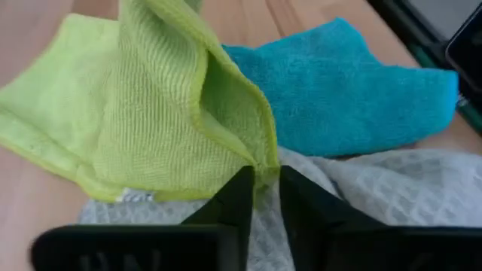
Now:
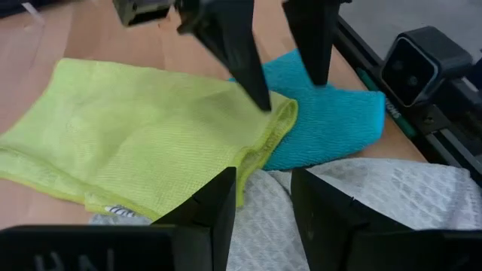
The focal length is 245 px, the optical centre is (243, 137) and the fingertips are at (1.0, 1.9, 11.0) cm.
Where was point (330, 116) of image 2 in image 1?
[382, 97]
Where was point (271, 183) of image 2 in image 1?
[314, 171]
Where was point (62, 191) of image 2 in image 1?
[54, 165]
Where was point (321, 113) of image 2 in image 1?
[370, 92]
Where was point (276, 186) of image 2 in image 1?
[320, 175]
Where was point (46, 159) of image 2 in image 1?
[41, 126]
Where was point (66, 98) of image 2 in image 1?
[70, 56]
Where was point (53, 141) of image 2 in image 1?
[51, 107]
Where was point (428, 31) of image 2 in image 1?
out of view
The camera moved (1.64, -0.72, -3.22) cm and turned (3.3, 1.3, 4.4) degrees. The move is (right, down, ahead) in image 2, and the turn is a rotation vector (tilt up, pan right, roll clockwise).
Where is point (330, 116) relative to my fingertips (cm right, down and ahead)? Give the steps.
In image 1: (382, 97)
Lens distortion: small
Corrected for the turn = (382, 97) rotated by (-3.3, -1.3, -4.4) degrees = (371, 102)
Parallax in x = 371 - 330 = 41 px
Pixels from centre = 371 - 243 = 128 px
Depth = (focal length · move right - pixels from centre · move ahead) / parallax = (245 · 1.64 - 128 · (-3.22)) / 41 = (401.8 - (-412.16)) / 41 = 813.96 / 41 = 19.9 cm
Right of the camera = (x - centre x) · depth / focal length = (330 - 243) · 19.9 / 245 = 7.1 cm
Down from the camera = (y - centre y) · depth / focal length = (116 - 137) · 19.9 / 245 = -1.7 cm
From the fingertips = (right, down, depth) - fingertips = (7.1, -1.7, 19.9) - (1.0, 1.9, 11.0) = (6.1, -3.6, 8.9) cm
Between the fingers? no
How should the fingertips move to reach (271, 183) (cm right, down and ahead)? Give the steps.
In image 1: (314, 171)
Lens distortion: small
Corrected for the turn = (314, 171) rotated by (-3.3, -1.3, -4.4) degrees = (312, 180)
Parallax in x = 312 - 271 = 41 px
Pixels from centre = 312 - 243 = 69 px
Depth = (focal length · move right - pixels from centre · move ahead) / parallax = (245 · 1.64 - 69 · (-3.22)) / 41 = (401.8 - (-222.18)) / 41 = 623.98 / 41 = 15.2 cm
Right of the camera = (x - centre x) · depth / focal length = (271 - 243) · 15.2 / 245 = 1.7 cm
Down from the camera = (y - centre y) · depth / focal length = (183 - 137) · 15.2 / 245 = 2.9 cm
From the fingertips = (right, down, depth) - fingertips = (1.7, 2.9, 15.2) - (1.0, 1.9, 11.0) = (0.7, 1.0, 4.2) cm
Between the fingers? no
